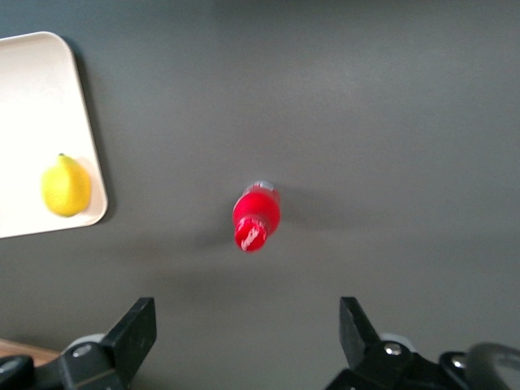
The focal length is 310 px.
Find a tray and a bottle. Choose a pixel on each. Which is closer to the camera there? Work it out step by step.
Tray: pixel (44, 118), depth: about 42.8 cm
Bottle: pixel (257, 213), depth: about 28.7 cm
Compare the depths: 28.7 < 42.8
Closer to the camera: bottle
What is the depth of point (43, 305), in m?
0.473
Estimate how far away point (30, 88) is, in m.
0.423
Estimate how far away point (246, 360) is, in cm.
47.6
